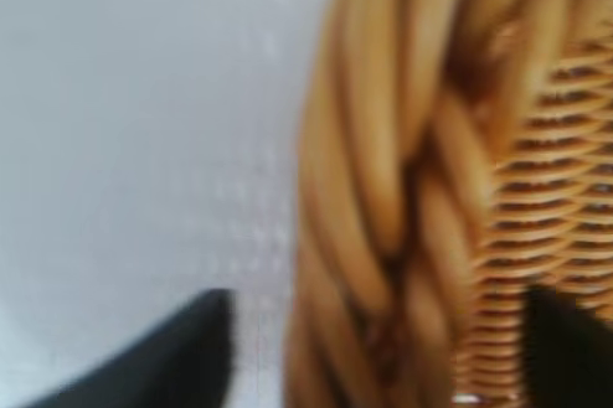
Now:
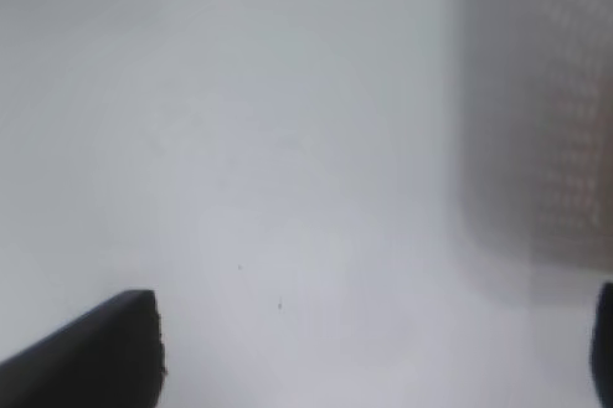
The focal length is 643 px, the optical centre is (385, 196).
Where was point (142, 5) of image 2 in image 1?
out of view
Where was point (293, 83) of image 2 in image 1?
out of view
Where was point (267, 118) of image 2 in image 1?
out of view
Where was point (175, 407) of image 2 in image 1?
out of view
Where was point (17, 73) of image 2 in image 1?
out of view
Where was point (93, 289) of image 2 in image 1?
out of view
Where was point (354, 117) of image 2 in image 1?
out of view
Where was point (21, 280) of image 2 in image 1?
out of view
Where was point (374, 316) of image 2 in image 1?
out of view
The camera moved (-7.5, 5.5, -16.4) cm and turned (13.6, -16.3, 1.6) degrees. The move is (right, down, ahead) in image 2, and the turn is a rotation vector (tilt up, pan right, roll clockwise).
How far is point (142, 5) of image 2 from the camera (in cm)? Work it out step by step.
Match in image 1: out of view, so can't triangulate
Depth by eye ≈ 28.3 cm
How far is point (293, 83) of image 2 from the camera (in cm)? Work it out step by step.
Match in image 1: out of view, so can't triangulate
Depth by eye ≈ 29.5 cm
